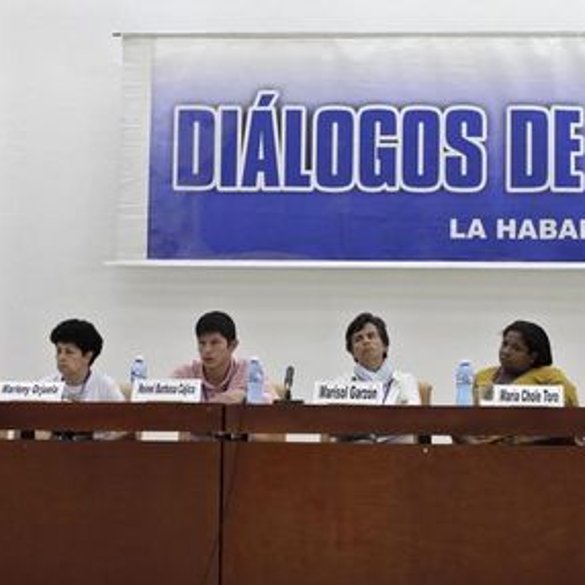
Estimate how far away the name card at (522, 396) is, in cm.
308.6
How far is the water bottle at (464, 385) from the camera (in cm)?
363.5
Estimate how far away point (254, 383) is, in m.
3.58
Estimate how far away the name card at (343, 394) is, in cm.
317.0
